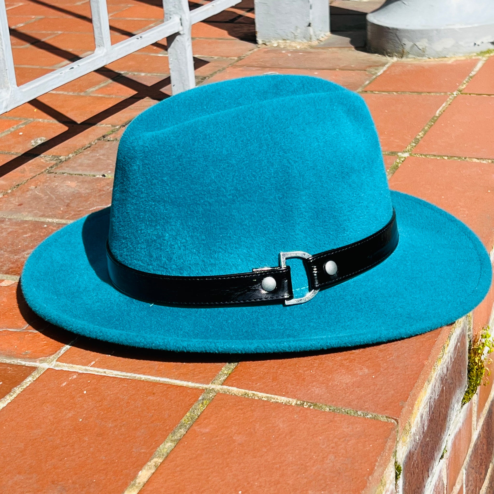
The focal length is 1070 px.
Do you know how wide the black patent leather hat band is? Answer in cm. Return JSON.
Answer:
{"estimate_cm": 2.2}
How long would the hat crown be if I held it up to a ruler? Answer in cm. Return JSON.
Answer:
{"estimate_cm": 18.9}
Estimate the physical length of the black patent leather hat band from the picture. Answer in cm. Return JSON.
Answer:
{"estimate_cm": 19.0}
